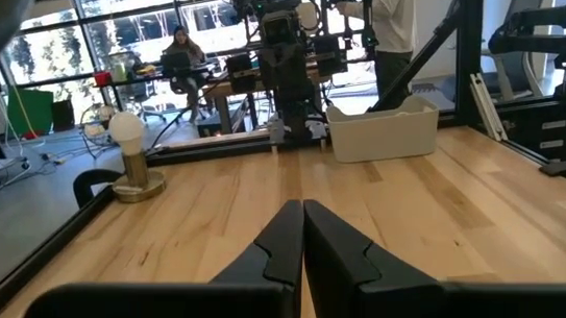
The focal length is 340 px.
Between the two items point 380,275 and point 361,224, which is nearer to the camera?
point 380,275

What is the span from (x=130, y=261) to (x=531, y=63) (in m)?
2.50

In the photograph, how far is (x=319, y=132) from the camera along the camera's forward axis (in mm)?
747

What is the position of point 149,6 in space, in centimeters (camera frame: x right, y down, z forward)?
(-166.5, -189.8, 413.5)

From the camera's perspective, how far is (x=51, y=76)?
432.7 centimetres

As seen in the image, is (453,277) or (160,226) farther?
(160,226)

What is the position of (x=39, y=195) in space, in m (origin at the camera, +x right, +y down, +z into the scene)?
(-2.361, 0.353, 3.166)

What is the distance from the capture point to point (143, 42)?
4.25 metres

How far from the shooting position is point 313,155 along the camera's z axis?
27.48 inches

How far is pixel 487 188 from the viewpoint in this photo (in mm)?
481

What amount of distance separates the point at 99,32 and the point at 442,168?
15.676 ft

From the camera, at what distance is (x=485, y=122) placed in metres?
0.66

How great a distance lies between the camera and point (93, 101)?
14.456 ft

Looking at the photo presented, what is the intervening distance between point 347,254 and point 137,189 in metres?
0.61

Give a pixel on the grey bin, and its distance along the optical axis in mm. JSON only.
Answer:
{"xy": [385, 136], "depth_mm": 606}

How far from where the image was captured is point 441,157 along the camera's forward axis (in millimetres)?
597

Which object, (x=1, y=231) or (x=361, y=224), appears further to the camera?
(x=1, y=231)

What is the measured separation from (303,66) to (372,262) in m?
0.51
